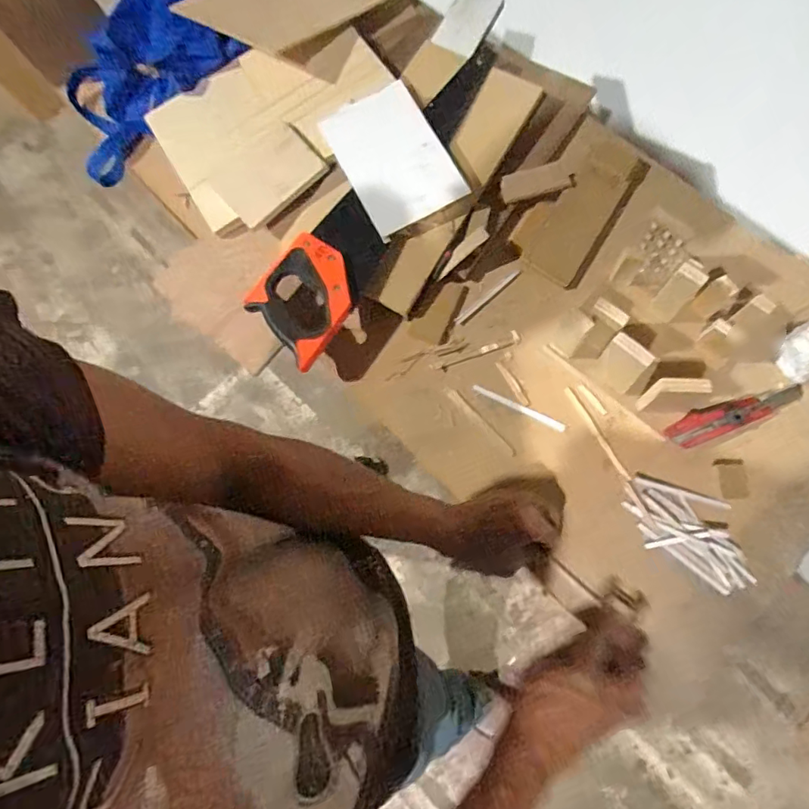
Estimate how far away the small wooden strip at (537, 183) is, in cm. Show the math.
Opposite edges: (499, 192), (573, 174)
Actual size across the line of sight ≈ 10.0 cm
Size in the image = √((573 - 499)² + (192 - 174)²) = 76 px
Focal length ≈ 510 px
Depth = focal length · actual size / size in the image = 510 · 10.0 / 76 = 67.1 cm
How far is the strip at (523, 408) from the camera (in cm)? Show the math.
Opposite edges: (472, 386), (565, 430)
Actual size across the line of sight ≈ 12.2 cm
Size in the image = √((565 - 472)² + (430 - 386)²) = 103 px
Depth = focal length · actual size / size in the image = 510 · 12.2 / 103 = 60.4 cm
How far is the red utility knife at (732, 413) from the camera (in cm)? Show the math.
Opposite edges: (666, 439), (802, 389)
Actual size across the line of sight ≈ 16.6 cm
Size in the image = √((802 - 666)² + (439 - 389)²) = 145 px
Depth = focal length · actual size / size in the image = 510 · 16.6 / 145 = 58.4 cm
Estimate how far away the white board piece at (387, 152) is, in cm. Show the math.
Opposite edges: (359, 100), (428, 218)
Actual size across the line of sight ≈ 17.0 cm
Size in the image = √((428 - 359)² + (218 - 100)²) = 137 px
Depth = focal length · actual size / size in the image = 510 · 17.0 / 137 = 63.3 cm
